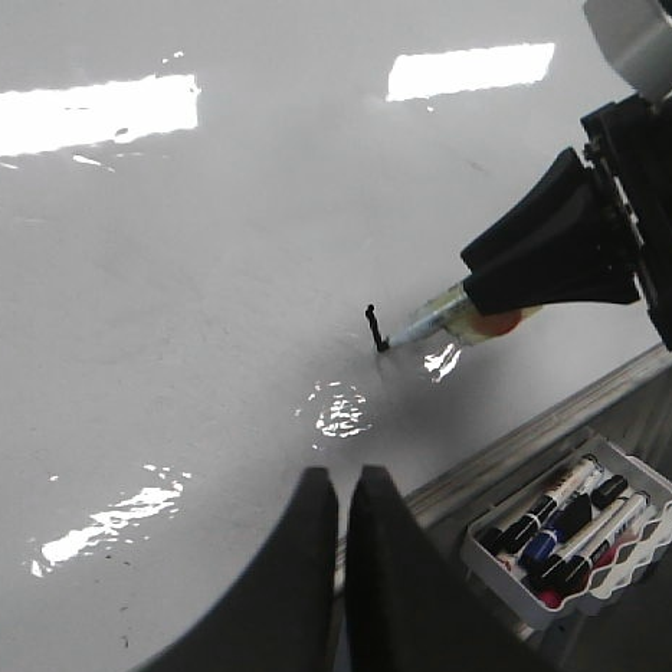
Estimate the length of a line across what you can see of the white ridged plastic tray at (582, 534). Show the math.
Real size ≈ 11.8 cm
Endpoints: (531, 482), (630, 582)
Size in the image = √((630 - 531)² + (582 - 482)²) = 141 px
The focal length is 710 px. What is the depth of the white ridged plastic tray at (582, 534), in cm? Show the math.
Distance from the camera = focal length · real size / size in the image = 710 · 11.8 / 141 = 59.4 cm
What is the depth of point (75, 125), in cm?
30.4
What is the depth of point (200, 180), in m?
0.333
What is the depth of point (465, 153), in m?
0.449
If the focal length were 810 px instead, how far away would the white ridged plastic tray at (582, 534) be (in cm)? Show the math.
Distance from the camera = focal length · real size / size in the image = 810 · 11.8 / 141 = 67.8 cm
